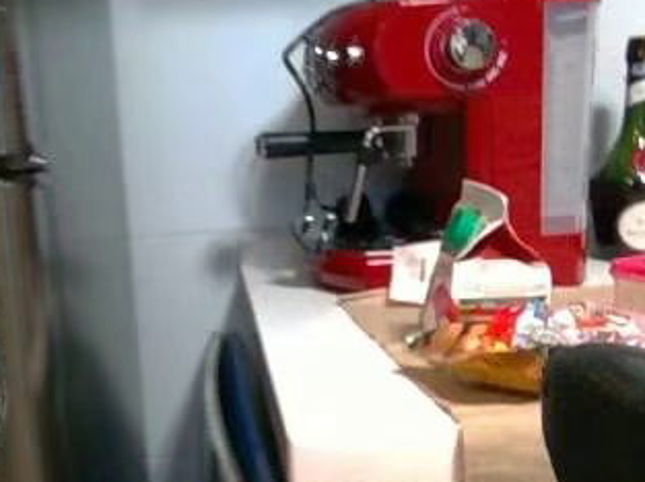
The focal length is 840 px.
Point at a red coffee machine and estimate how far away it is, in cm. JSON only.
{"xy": [466, 85], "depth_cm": 73.6}
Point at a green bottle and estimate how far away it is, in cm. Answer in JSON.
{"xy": [637, 190], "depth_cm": 85.6}
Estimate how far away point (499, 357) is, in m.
0.437
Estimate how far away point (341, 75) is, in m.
0.778
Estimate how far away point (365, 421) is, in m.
0.466
